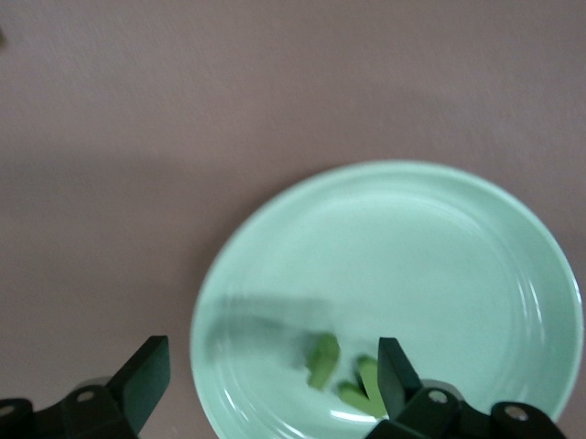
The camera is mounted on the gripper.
- the green letter located at (322, 359) grasp width: 1.7 cm.
- object length the green letter located at (322, 359): 2.9 cm.
- the green letter located at (322, 359) distance from lens: 19.4 cm.
